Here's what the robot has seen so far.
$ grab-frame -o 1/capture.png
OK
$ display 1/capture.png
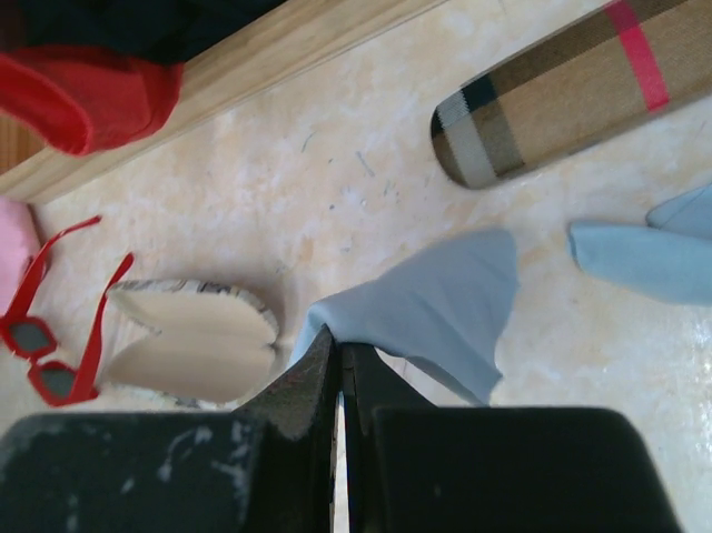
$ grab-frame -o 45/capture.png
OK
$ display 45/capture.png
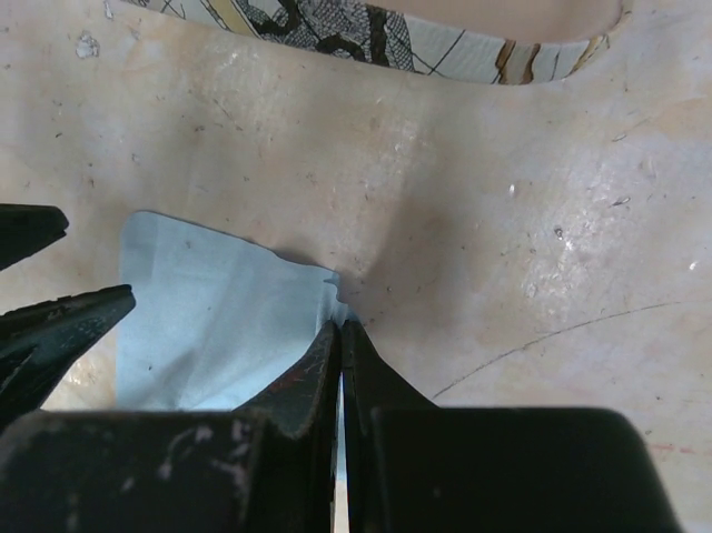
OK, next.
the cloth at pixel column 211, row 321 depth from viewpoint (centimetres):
16.5
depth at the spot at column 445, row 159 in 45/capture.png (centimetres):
12.8
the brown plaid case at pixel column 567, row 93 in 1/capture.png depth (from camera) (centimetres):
21.7
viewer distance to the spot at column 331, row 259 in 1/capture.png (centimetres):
31.5
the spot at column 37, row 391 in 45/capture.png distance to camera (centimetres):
13.5
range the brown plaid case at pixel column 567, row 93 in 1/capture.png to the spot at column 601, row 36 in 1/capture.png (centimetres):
3.0
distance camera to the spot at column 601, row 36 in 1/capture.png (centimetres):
21.0
